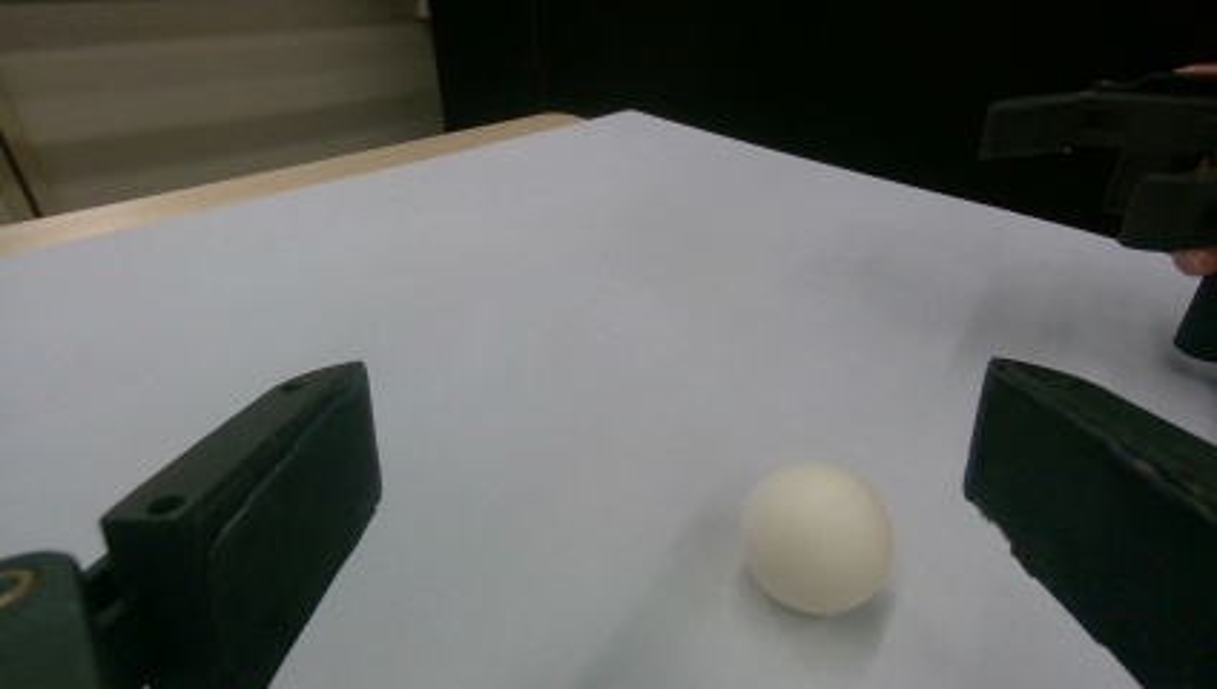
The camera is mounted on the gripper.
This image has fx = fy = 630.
The width of the cream-white ball near <816, 523> is 3.8 centimetres.
